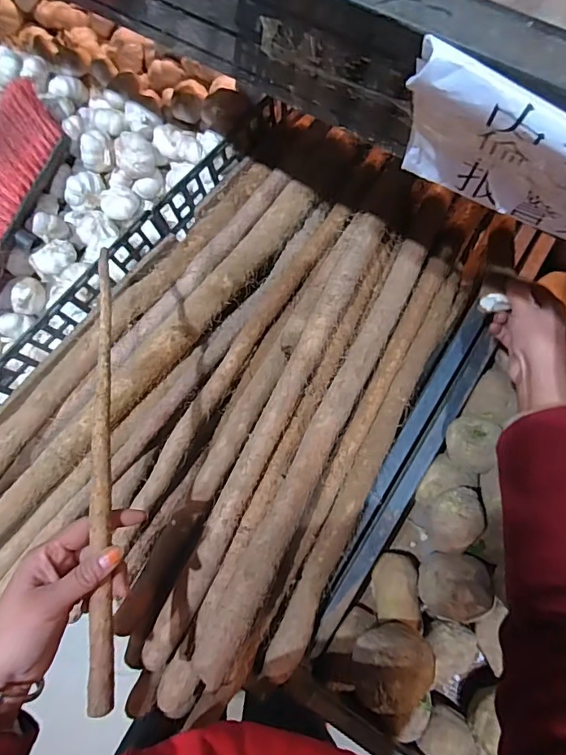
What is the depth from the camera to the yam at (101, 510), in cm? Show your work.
Edge pixels: (101, 251), (101, 718)
True size across the line of sight ≈ 37.1 cm
Size in the image = 718 - 251 = 467 px
Focal length ≈ 460 px
Distance from the camera = focal length × true size / size in the image = 460 × 37.1 / 467 = 36.5 cm
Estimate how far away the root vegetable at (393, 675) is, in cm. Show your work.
Edge pixels: (392, 621), (392, 717)
True size across the line of sight ≈ 10.1 cm
Size in the image = 717 - 621 = 96 px
Distance from the camera = focal length × true size / size in the image = 460 × 10.1 / 96 = 48.4 cm
